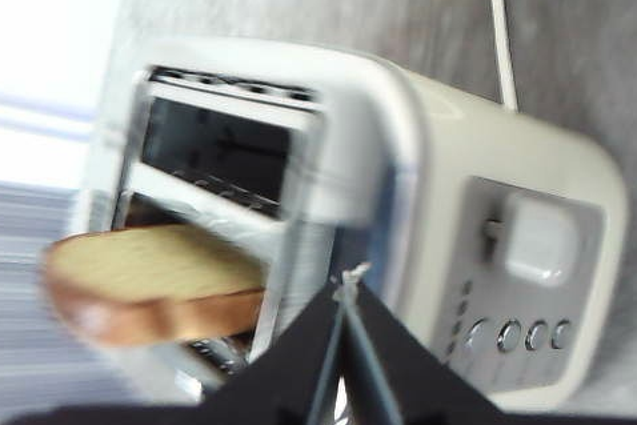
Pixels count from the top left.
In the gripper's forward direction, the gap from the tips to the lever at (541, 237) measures 6 centimetres.
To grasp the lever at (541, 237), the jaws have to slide right.
